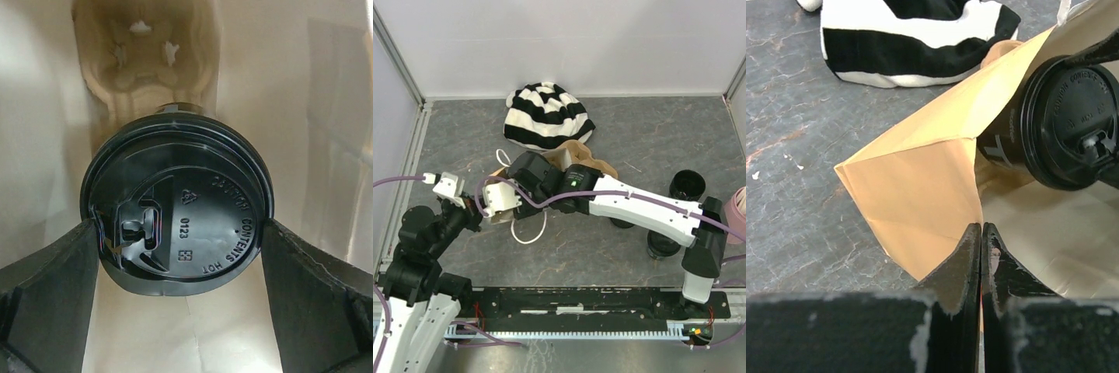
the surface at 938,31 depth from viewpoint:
476 mm
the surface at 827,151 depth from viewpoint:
443 mm
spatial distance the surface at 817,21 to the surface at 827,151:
246 mm
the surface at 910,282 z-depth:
369 mm
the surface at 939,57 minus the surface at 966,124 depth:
306 mm
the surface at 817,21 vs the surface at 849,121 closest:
the surface at 849,121
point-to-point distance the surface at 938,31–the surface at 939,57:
46 mm
